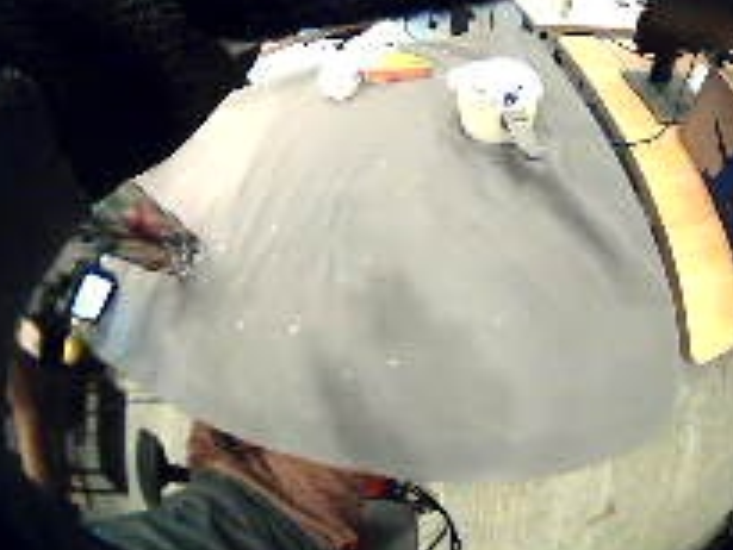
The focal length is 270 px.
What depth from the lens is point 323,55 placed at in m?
0.532

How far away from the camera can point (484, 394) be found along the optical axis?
0.275 meters

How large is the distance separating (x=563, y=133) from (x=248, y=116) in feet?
2.057

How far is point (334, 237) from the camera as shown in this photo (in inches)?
14.61

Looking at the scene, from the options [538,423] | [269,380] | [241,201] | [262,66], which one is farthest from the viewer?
[262,66]

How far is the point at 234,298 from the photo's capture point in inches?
14.68

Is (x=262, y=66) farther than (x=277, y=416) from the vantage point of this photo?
Yes

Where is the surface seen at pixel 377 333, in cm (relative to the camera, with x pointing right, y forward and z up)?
(1.2, 32.1, -6.8)

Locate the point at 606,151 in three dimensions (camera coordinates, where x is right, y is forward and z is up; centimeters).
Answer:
(36.1, 29.8, 16.3)

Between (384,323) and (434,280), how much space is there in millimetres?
77

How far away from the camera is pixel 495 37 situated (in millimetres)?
425

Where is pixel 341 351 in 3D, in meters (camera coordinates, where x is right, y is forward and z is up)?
(-0.029, 0.323, -0.090)

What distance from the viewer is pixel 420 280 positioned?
1.077 feet

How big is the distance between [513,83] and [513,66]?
1.52 inches

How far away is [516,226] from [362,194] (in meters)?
0.213

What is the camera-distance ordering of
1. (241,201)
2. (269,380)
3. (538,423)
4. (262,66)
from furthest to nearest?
(262,66), (241,201), (269,380), (538,423)

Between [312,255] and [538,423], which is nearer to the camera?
[538,423]

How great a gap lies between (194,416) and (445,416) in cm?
32.4

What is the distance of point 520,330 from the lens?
28.4cm

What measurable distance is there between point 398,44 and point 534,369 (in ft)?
2.146

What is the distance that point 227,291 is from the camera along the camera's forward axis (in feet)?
1.241

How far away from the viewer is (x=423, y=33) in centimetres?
48.7

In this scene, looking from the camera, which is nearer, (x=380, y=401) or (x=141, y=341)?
(x=380, y=401)
